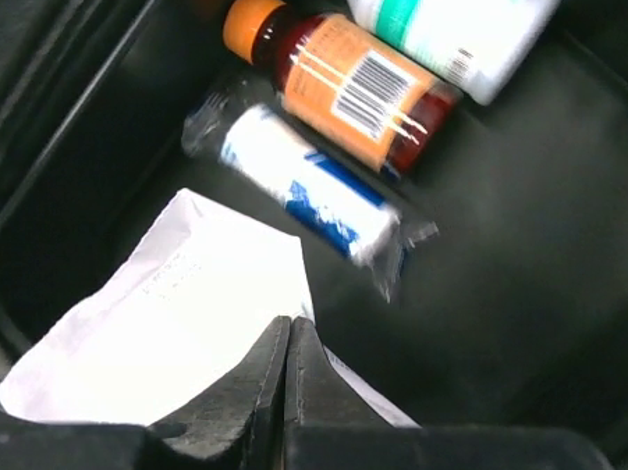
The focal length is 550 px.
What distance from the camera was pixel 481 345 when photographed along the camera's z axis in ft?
0.814

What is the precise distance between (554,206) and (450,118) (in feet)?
0.194

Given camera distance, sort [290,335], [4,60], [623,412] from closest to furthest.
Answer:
[290,335]
[623,412]
[4,60]

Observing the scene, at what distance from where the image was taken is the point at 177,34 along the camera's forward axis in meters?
0.220

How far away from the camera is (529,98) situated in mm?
237

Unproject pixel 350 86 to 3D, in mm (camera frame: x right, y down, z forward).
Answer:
(14, -56, 211)

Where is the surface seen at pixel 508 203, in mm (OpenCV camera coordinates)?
(86, -14, 242)

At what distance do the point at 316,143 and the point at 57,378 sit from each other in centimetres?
15.0

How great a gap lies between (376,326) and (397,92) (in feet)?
0.359

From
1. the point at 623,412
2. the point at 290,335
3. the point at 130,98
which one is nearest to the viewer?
the point at 290,335

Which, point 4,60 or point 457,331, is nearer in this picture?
point 4,60

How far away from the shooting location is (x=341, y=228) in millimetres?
227

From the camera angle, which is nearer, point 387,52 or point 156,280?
point 156,280

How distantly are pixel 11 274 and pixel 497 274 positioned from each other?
212 millimetres

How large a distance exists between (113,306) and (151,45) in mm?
104

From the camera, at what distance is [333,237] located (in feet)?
0.757

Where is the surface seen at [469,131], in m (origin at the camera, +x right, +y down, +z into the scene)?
(0.069, -0.046, 0.244)

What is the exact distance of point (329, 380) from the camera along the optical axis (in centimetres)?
9.7

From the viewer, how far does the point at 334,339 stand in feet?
0.867

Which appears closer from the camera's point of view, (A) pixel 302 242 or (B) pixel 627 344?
(B) pixel 627 344

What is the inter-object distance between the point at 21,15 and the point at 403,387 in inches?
8.70

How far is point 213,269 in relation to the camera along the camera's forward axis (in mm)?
181

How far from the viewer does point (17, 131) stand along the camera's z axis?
204mm
